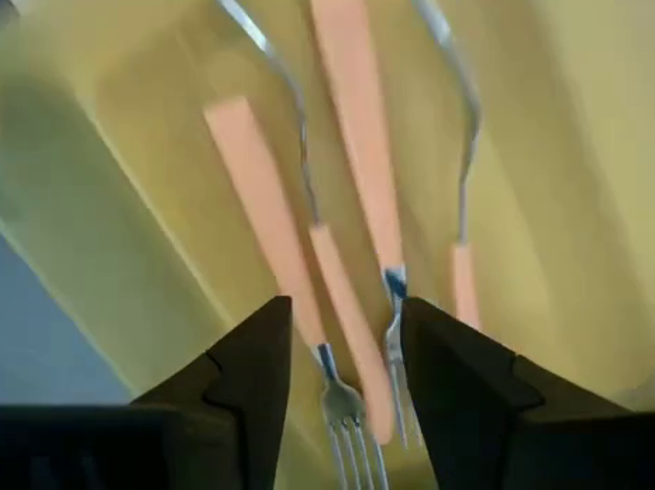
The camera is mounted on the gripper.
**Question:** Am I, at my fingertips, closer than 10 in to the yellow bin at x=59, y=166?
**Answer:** Yes.

